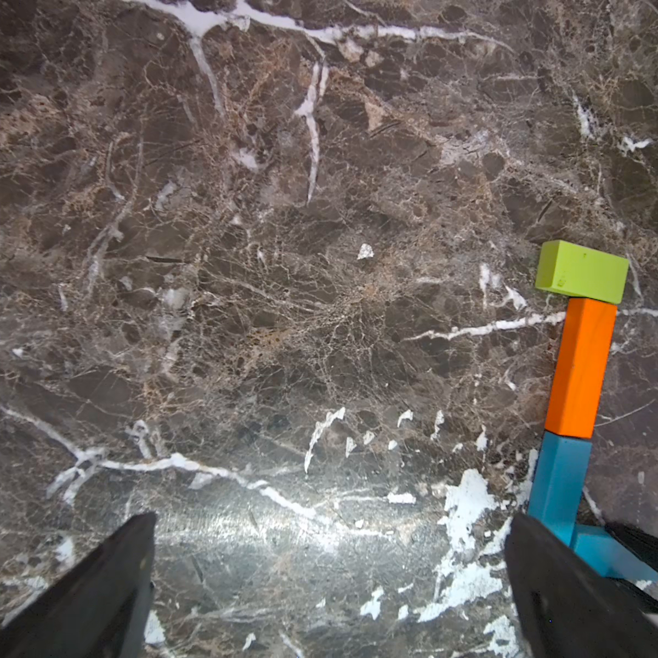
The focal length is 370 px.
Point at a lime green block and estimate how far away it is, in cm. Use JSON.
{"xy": [579, 270], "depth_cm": 24.6}
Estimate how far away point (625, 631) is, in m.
0.063
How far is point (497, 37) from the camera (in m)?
0.233
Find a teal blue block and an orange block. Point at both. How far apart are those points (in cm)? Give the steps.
Teal blue block: at (564, 453), depth ≈ 25.5 cm
Orange block: at (590, 316), depth ≈ 25.1 cm
Offset in the image plane ≈ 9.0 cm
Depth offset = 25.5 − 25.1 = 0.4 cm
Straight-line distance = √(offset in the image plane² + depth offset²) = √(9.0² + 0.4²) = 9.0 cm
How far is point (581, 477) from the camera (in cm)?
26.0
